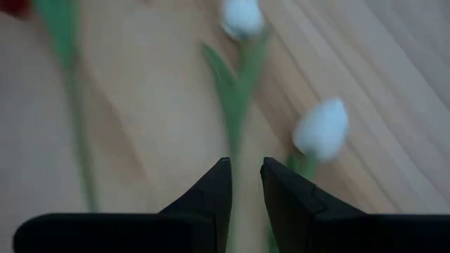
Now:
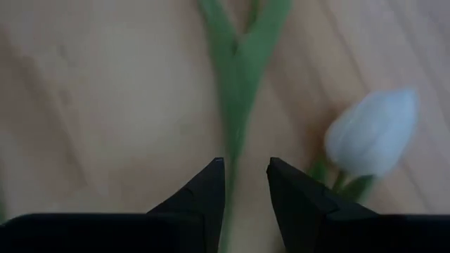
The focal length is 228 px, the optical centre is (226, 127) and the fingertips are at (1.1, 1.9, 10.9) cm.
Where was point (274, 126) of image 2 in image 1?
[261, 131]
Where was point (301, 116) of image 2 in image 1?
[278, 123]
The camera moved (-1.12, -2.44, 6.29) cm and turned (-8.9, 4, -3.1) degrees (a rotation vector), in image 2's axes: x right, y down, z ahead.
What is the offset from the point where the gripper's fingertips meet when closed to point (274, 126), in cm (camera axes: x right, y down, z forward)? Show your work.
Match in image 1: (261, 131)
Lens distortion: small
With the camera's turn undone = (261, 131) rotated by (8.9, -4, 3.1) degrees = (246, 97)
Shift in y = 97 - 126 = -29 px
Pixels from centre = 97 - 127 = -30 px
Depth = (focal length * move down - pixels from centre * move ahead) / shift = (228 * (-2.44) - (-30) * 6.29) / (-29) = (-556.32 - (-188.7)) / (-29) = -367.62 / (-29) = 12.7 cm
Right of the camera = (x - centre x) * depth / focal length = (274 - 226) * 12.7 / 228 = 2.7 cm
Down from the camera = (y - centre y) * depth / focal length = (126 - 127) * 12.7 / 228 = -0.1 cm
From the fingertips = (right, down, depth) - fingertips = (2.7, -0.1, 12.7) - (1.1, 1.9, 10.9) = (1.6, -2.0, 1.8) cm
If I closed now, would that point be between the fingertips? no
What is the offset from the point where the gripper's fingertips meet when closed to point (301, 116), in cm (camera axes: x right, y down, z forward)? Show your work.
Match in image 1: (278, 123)
Lens distortion: small
With the camera's turn undone = (278, 123) rotated by (8.9, -4, 3.1) degrees = (263, 90)
Shift in x = 263 - 301 = -38 px
Pixels from centre = 263 - 226 = 37 px
Depth = (focal length * move right - pixels from centre * move ahead) / shift = (228 * (-1.12) - 37 * 6.29) / (-38) = (-255.36 - 232.73) / (-38) = -488.09 / (-38) = 12.8 cm
Right of the camera = (x - centre x) * depth / focal length = (301 - 226) * 12.8 / 228 = 4.2 cm
Down from the camera = (y - centre y) * depth / focal length = (116 - 127) * 12.8 / 228 = -0.6 cm
From the fingertips = (right, down, depth) - fingertips = (4.2, -0.6, 12.8) - (1.1, 1.9, 10.9) = (3.1, -2.5, 1.9) cm
If I closed now, would that point be between the fingertips? no
